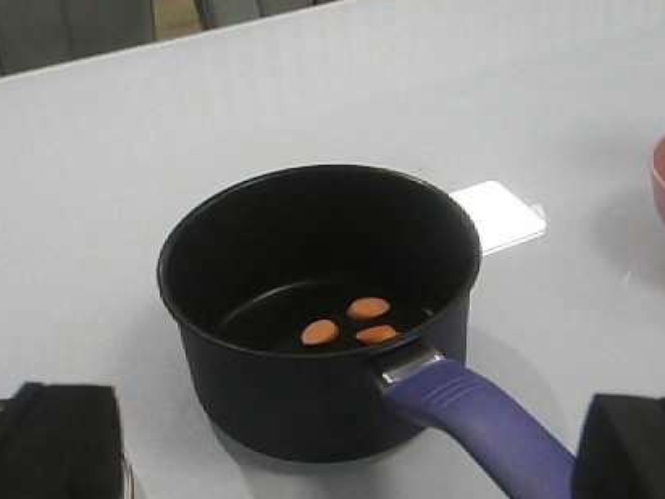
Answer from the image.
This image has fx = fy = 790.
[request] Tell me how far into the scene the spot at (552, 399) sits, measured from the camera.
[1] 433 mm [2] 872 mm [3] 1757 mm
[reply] 1
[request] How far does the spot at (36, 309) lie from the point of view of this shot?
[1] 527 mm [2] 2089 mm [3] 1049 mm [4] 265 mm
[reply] 1
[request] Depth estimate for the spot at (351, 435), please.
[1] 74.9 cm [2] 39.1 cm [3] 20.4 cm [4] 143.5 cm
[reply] 2
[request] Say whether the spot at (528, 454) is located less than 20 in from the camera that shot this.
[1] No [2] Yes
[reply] 2
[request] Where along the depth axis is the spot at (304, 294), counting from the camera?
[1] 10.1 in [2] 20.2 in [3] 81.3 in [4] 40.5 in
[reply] 2
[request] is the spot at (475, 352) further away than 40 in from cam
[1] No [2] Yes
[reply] 1
